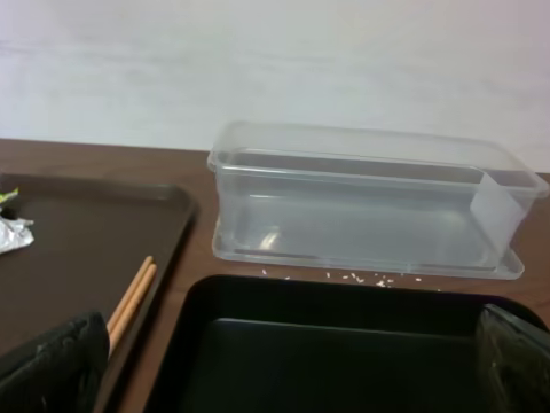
Operator: sideways + vertical offset from gripper axis to the black tray at pixel (288, 345)
Robot: Right 0.3 cm and down 15.1 cm.
Operator: Tool tip moves 6 cm along its heading. Still short of the black tray at pixel (288, 345) afterwards? Reply YES or NO.
Robot: YES.
